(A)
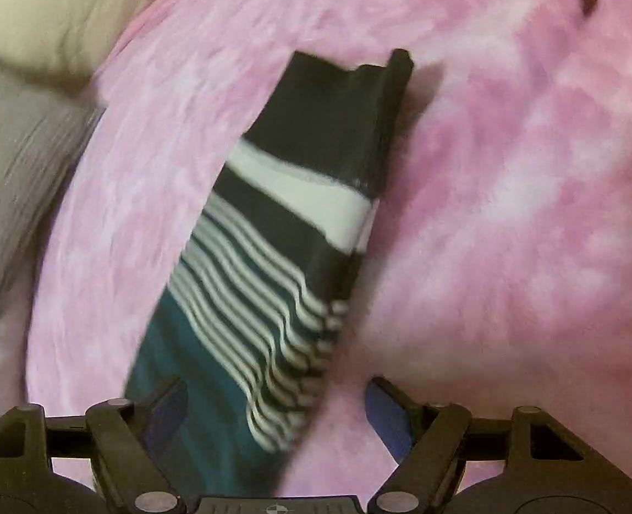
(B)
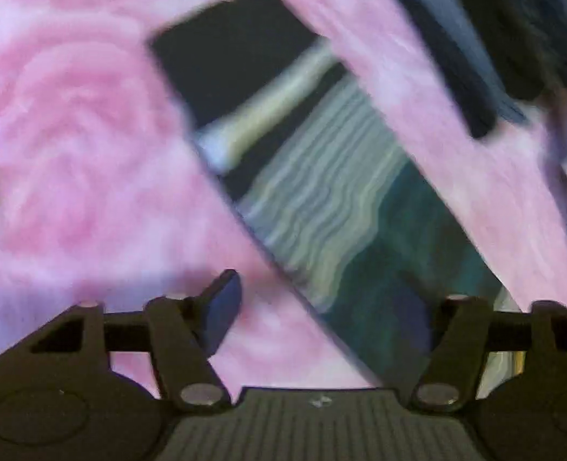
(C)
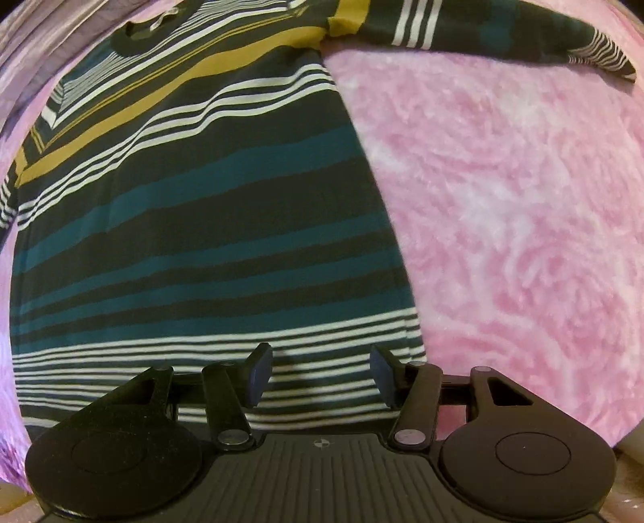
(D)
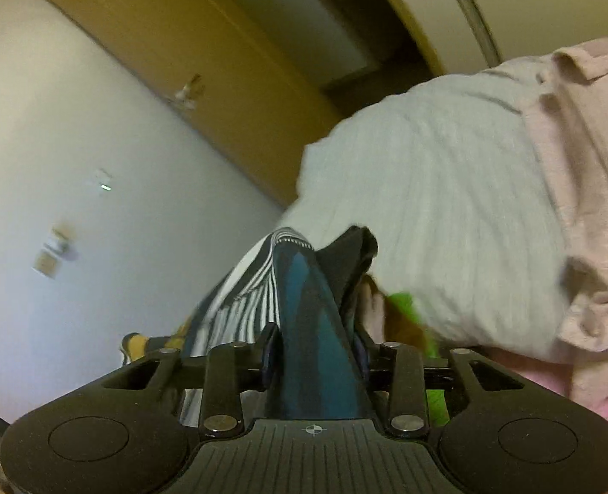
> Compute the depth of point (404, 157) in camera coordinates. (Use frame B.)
It's roughly 242 mm from the lens.
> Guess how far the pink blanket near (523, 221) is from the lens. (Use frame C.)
174 mm or so.
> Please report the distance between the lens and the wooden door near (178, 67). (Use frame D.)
It's about 1185 mm away.
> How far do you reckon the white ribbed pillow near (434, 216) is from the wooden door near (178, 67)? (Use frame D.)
Approximately 1323 mm.
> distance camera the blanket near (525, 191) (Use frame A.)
About 116 mm from the camera.
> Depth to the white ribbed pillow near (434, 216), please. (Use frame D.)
420 mm, roughly.
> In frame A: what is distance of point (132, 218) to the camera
Its depth is about 297 mm.
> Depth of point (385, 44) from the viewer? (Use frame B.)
Roughly 247 mm from the viewpoint.
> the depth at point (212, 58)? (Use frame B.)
Point (212, 58) sits about 170 mm away.
